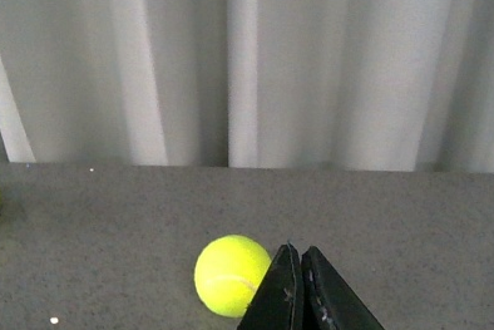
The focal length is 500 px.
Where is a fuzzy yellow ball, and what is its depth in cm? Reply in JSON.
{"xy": [231, 267], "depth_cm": 39.7}
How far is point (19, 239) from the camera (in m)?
0.512
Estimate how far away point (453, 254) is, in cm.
50.4
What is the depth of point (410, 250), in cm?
50.8
